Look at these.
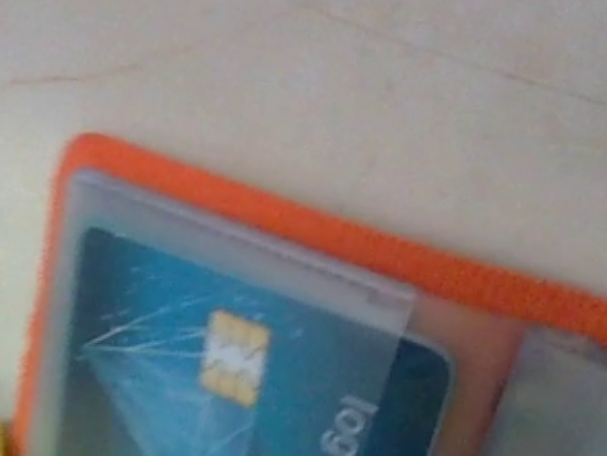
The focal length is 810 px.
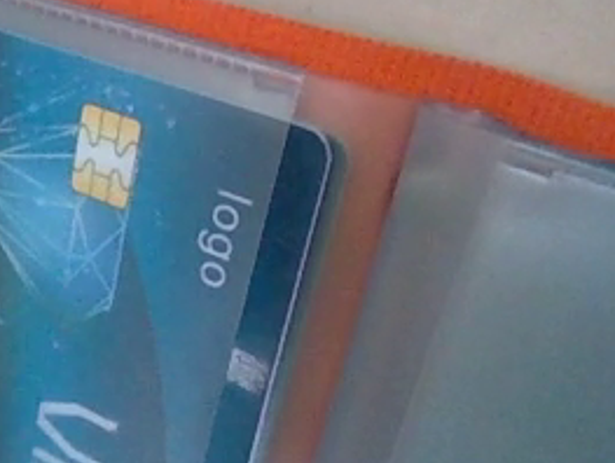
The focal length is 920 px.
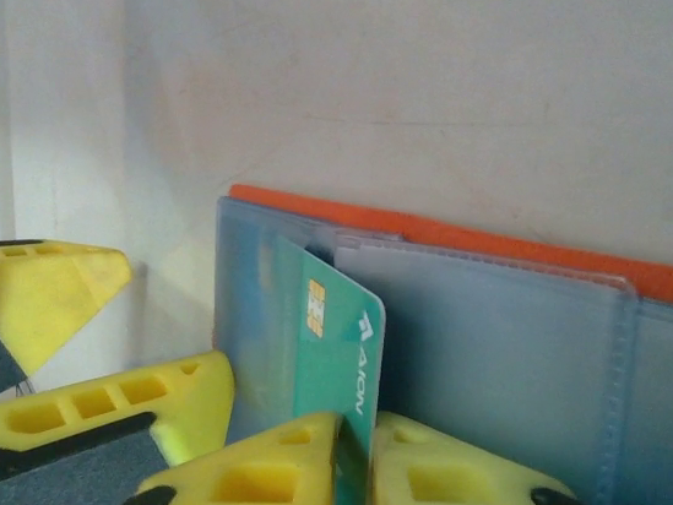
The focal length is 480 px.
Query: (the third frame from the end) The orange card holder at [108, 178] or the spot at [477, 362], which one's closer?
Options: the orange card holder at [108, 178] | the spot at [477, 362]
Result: the spot at [477, 362]
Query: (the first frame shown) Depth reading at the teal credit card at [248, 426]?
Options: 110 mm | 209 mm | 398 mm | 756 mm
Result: 110 mm
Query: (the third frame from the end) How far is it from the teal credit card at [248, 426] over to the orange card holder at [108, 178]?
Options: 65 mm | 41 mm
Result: 41 mm
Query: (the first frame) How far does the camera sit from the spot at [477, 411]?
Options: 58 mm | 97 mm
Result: 97 mm
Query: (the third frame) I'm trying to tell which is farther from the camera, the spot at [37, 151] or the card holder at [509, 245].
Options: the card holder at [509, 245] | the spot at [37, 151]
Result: the spot at [37, 151]
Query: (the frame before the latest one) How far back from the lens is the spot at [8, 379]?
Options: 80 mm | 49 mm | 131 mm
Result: 131 mm
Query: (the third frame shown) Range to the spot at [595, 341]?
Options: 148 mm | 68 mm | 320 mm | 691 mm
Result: 68 mm
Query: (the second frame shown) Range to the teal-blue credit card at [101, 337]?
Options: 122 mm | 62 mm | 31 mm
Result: 122 mm
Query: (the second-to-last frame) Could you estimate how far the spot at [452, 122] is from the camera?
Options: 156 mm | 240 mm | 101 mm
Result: 101 mm
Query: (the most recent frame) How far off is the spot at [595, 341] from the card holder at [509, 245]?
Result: 21 mm
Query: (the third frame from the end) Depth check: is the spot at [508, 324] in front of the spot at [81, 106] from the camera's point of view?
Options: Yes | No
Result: Yes
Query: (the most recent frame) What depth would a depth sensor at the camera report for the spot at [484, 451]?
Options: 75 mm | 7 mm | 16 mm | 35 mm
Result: 75 mm
